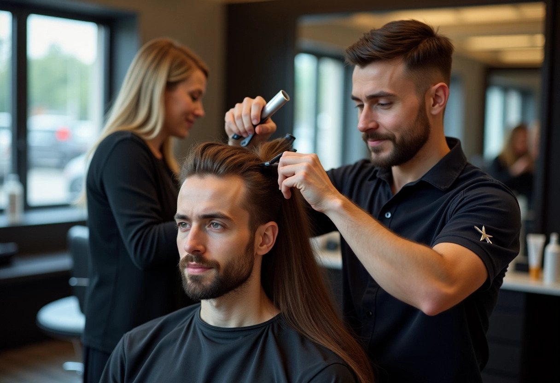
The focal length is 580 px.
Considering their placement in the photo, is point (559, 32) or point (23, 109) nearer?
point (559, 32)

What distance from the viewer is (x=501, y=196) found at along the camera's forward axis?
1430mm

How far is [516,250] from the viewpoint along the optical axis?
1463 mm

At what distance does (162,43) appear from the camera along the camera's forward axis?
212 centimetres

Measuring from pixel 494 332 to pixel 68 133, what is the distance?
3331 millimetres

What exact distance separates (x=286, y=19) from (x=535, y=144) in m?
2.36

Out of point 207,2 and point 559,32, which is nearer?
point 559,32

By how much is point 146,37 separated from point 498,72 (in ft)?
21.5

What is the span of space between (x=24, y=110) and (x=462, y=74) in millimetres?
6265

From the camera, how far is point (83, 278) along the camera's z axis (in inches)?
117

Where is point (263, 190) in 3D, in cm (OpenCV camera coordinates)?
(-4, 0, 158)

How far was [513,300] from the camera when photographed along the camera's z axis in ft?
10.4

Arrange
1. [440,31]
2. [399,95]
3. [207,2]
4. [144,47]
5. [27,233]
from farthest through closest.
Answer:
[440,31] → [207,2] → [27,233] → [144,47] → [399,95]

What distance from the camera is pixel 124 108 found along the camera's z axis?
6.79 feet

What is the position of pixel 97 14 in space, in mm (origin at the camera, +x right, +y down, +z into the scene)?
(-1374, -1329, 4398)

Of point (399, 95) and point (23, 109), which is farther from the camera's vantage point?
point (23, 109)

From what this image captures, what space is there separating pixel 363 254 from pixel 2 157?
11.7 feet

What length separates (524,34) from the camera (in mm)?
6676

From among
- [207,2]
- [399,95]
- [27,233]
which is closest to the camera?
[399,95]

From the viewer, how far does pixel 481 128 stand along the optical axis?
9008 millimetres

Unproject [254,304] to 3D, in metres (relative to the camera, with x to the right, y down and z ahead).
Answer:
(-0.07, 0.31, 1.58)

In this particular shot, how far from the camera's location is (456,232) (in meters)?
1.34

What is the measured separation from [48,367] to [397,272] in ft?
10.6
